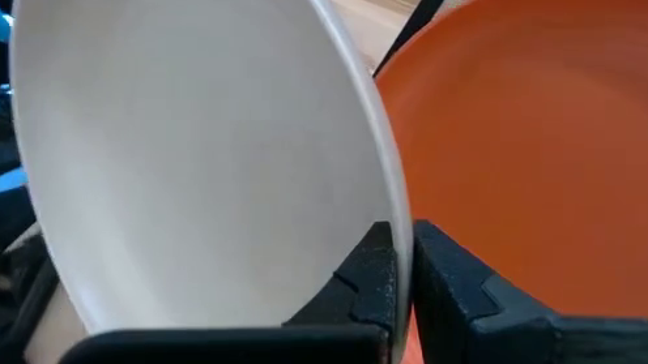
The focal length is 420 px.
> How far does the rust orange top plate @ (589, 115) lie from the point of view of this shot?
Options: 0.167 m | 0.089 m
0.167 m
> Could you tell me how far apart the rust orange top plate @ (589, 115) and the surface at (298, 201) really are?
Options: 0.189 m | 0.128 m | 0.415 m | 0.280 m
0.128 m
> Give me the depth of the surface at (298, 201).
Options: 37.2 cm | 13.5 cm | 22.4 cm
13.5 cm
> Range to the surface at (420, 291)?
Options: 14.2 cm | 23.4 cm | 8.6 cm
8.6 cm
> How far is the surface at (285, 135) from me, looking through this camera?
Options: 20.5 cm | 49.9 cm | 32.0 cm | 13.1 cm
13.1 cm
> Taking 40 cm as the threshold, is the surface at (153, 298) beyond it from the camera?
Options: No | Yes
No
